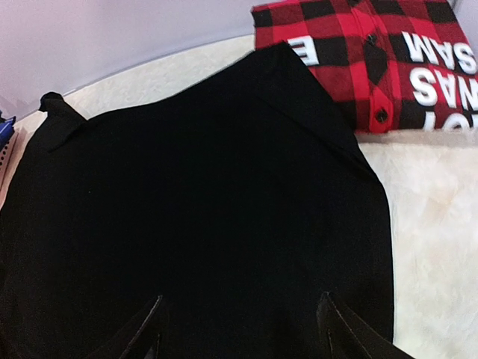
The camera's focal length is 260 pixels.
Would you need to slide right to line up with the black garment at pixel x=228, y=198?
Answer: Nope
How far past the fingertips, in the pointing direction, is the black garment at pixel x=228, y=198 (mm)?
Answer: In the pointing direction, the distance still to close between the jaws and the black garment at pixel x=228, y=198 is 178 millimeters.
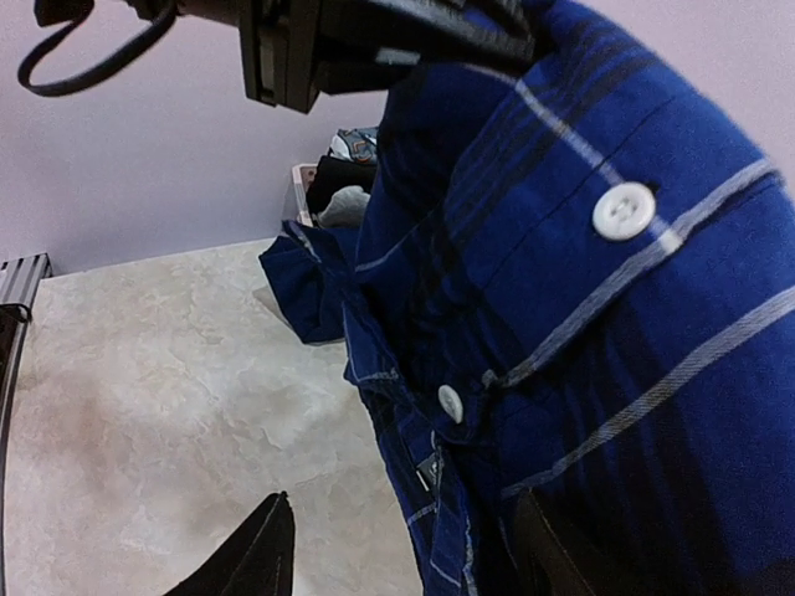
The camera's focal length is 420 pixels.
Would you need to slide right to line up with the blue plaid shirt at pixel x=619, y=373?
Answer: Yep
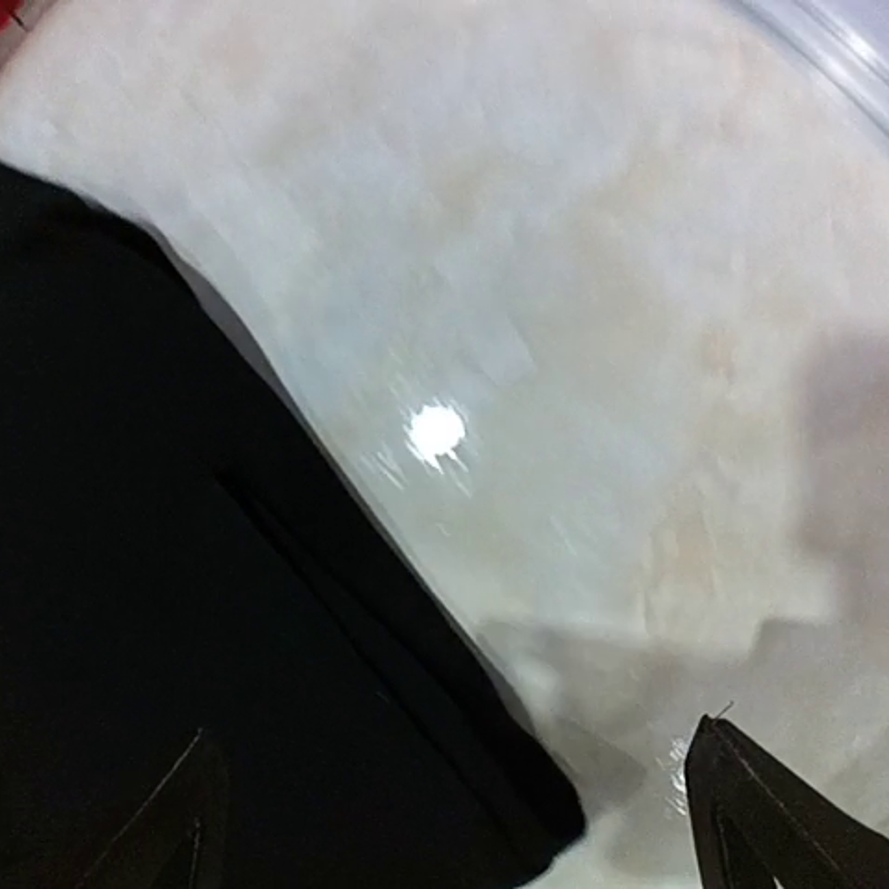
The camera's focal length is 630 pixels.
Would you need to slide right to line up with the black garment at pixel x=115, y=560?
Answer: Nope
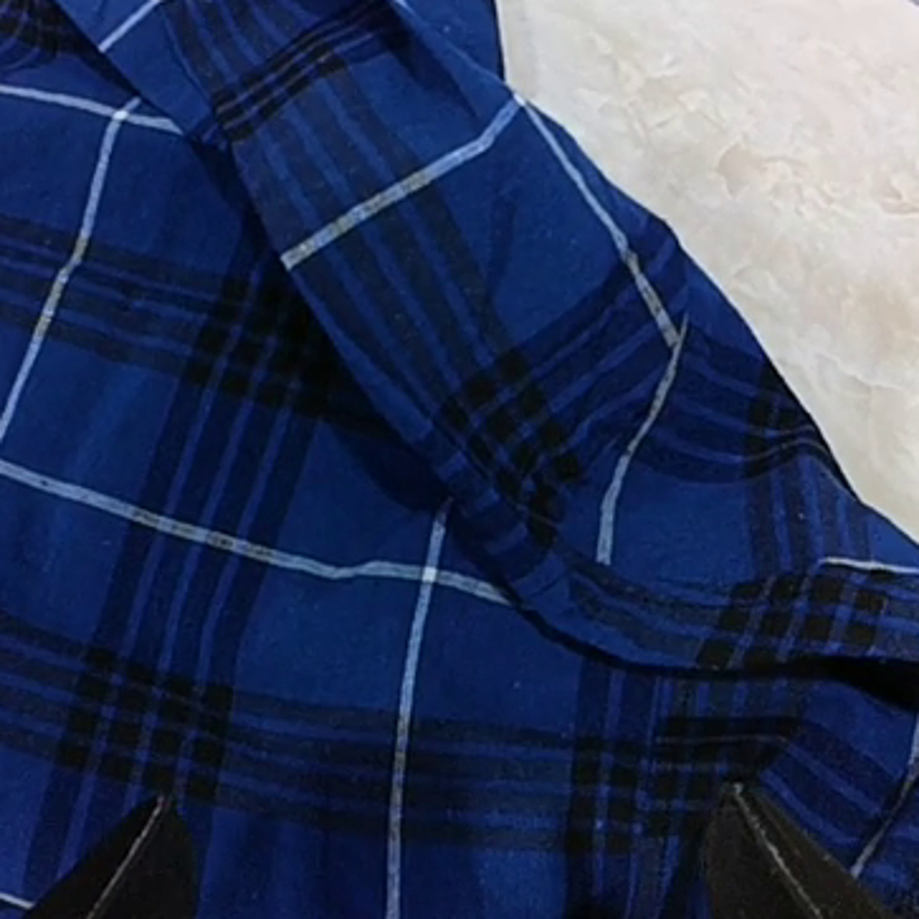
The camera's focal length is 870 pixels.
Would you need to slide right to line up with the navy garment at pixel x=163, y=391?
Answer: Nope
